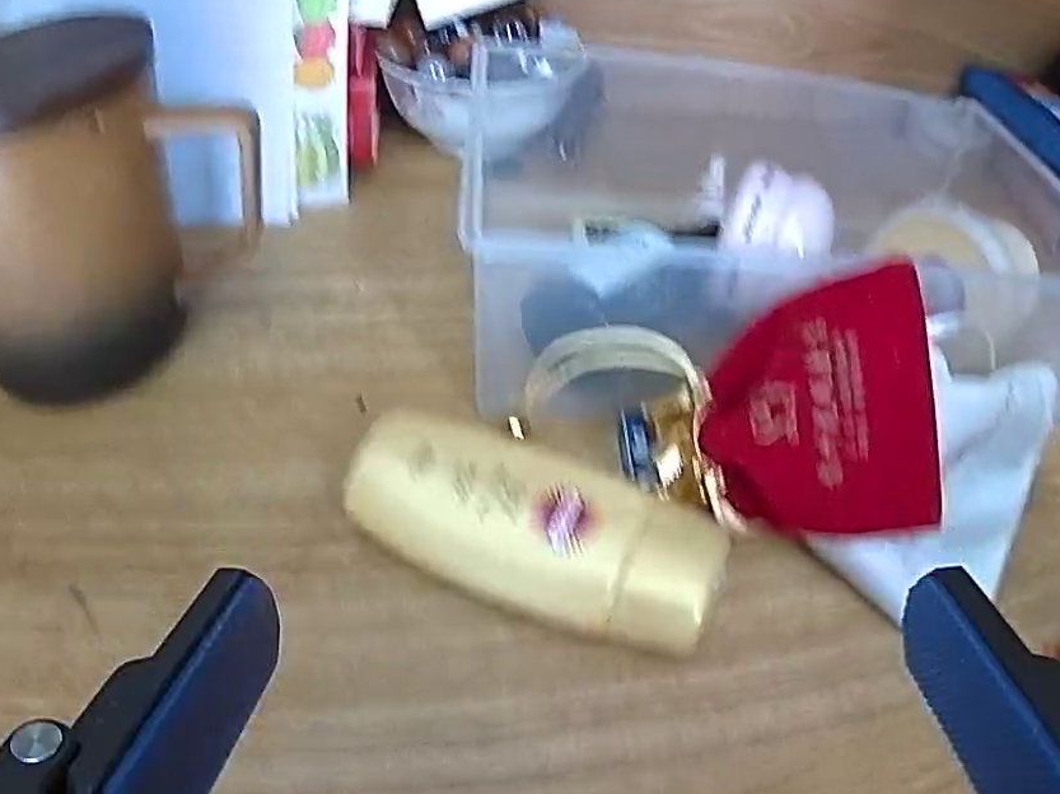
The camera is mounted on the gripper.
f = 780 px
Reading the picture downward from its upper edge, which comes last, the gold plastic lotion bottle located at (546, 536) or the dark lid? the gold plastic lotion bottle
If your eyes travel down the frame, which of the gold plastic lotion bottle located at (546, 536) or the dark lid is the final one they meet? the gold plastic lotion bottle
The gripper is over the dark lid and must go to the gold plastic lotion bottle located at (546, 536). Which way across the image should it move, right or left? right
Suppose someone rolled the gold plastic lotion bottle located at (546, 536) directly at the dark lid. Would it head toward the left or right of the photo? left
